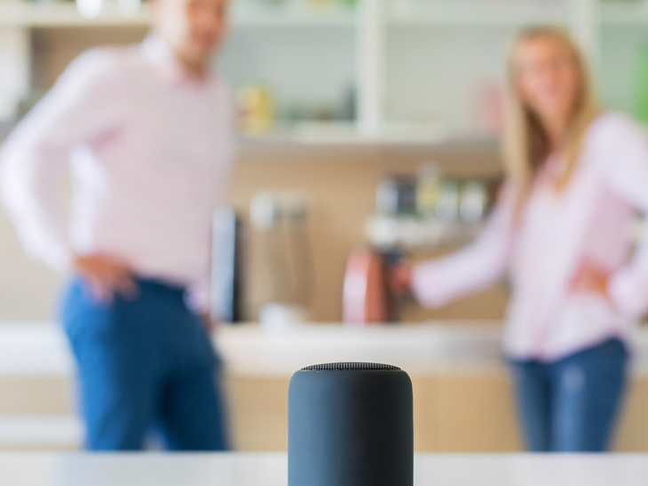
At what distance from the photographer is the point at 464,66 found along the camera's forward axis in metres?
2.76

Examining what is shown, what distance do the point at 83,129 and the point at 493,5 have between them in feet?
4.96

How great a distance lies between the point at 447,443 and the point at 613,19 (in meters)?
1.37

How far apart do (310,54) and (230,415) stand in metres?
1.16

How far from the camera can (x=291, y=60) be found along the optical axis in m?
2.77

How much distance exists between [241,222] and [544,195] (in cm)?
115

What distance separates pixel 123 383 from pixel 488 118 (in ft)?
5.17

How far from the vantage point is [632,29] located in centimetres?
269

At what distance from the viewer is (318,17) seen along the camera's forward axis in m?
2.67

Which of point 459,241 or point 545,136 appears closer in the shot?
point 545,136

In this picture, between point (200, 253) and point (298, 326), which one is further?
point (298, 326)

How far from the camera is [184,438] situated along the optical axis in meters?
1.62

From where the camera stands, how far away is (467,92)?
275cm

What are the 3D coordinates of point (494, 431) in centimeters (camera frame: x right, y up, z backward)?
(43, -47, -223)

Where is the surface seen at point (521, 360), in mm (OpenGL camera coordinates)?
(425, -253, -1906)

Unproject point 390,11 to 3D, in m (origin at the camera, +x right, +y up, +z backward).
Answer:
(0.20, 0.70, -2.68)

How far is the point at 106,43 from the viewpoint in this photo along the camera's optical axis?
2.95 m

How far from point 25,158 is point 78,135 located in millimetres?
113

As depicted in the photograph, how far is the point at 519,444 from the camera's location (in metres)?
2.21

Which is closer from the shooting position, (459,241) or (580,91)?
(580,91)

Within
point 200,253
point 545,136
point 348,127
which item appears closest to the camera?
point 200,253

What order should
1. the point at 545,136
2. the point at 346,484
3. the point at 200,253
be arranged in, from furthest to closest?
the point at 545,136 > the point at 200,253 > the point at 346,484

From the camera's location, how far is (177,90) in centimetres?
175
